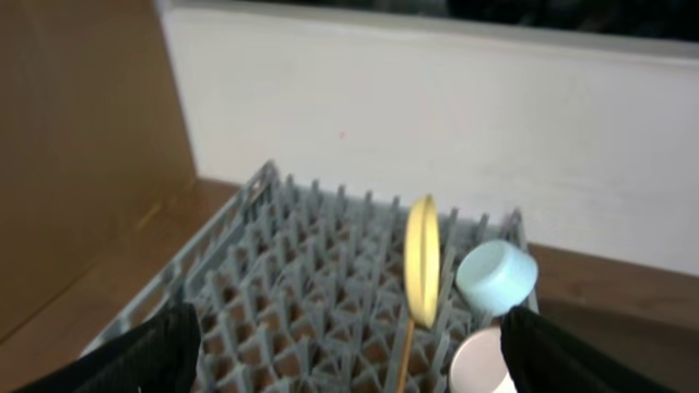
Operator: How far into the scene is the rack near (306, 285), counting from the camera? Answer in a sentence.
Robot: Measured from the camera, the rack near (306, 285) is 22.6 in away.
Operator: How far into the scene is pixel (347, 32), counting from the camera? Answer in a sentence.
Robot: Measured from the camera, pixel (347, 32) is 22.8 in away.
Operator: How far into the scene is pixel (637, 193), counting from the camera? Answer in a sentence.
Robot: Measured from the camera, pixel (637, 193) is 23.6 in away.
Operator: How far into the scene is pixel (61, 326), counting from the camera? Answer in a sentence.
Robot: Measured from the camera, pixel (61, 326) is 20.1 in away.
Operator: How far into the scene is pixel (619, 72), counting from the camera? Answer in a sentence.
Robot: Measured from the camera, pixel (619, 72) is 20.2 in away.
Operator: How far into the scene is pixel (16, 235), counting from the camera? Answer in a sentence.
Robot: Measured from the camera, pixel (16, 235) is 18.9 in away.
